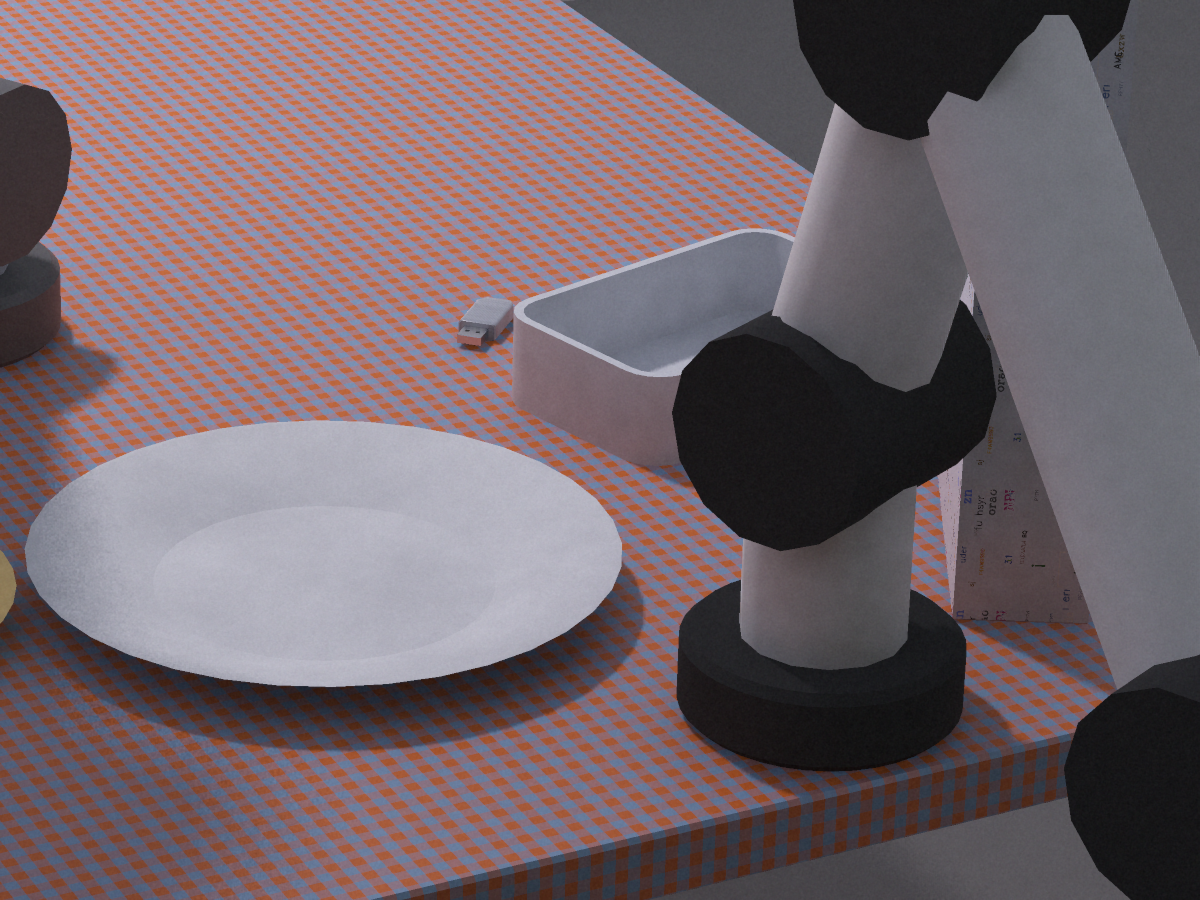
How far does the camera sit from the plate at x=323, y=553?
2.01 meters
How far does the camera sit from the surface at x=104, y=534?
2.00 meters
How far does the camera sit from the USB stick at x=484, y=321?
2.23 meters
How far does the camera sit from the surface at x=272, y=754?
1.86 meters
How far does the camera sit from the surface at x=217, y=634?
1.94 meters
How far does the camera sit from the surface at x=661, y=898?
2.99 meters
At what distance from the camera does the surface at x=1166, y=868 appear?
1.62 meters
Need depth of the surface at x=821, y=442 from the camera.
1.80 meters
